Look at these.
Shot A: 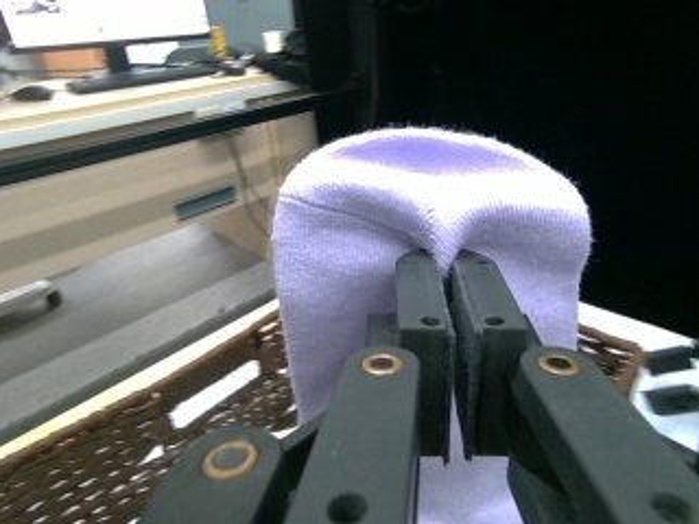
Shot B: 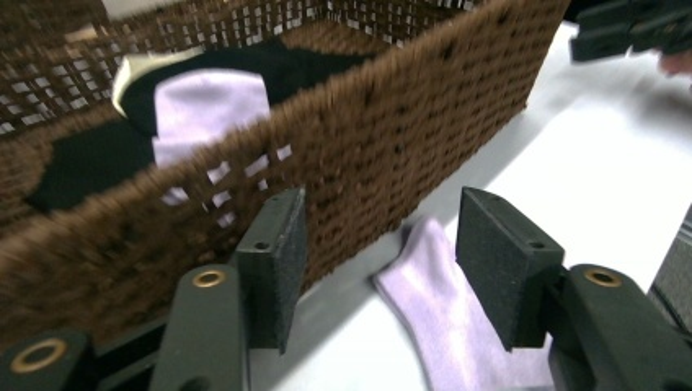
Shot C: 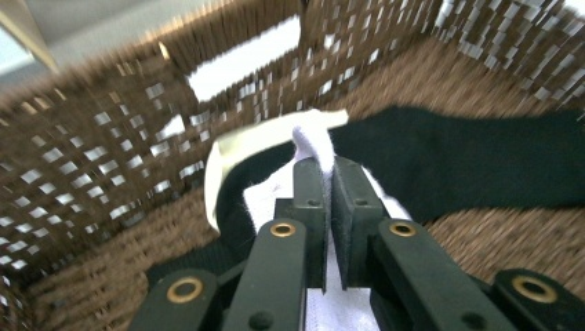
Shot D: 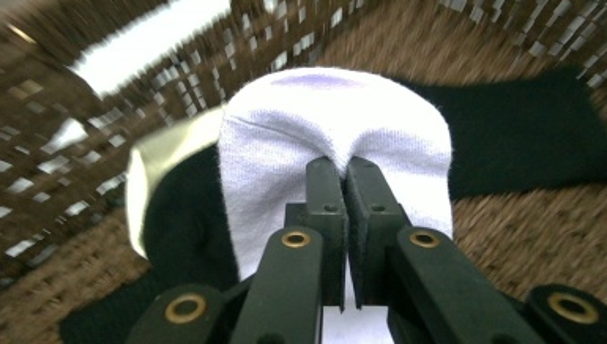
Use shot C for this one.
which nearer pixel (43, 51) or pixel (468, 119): pixel (468, 119)
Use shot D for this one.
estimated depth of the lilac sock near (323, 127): 10 cm
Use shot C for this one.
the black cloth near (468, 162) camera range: 21 cm
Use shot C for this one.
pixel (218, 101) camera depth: 18 cm
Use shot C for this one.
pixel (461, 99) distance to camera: 24 cm
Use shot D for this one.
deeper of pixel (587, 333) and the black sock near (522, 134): the black sock near (522, 134)
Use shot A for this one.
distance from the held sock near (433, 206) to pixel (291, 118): 175 cm
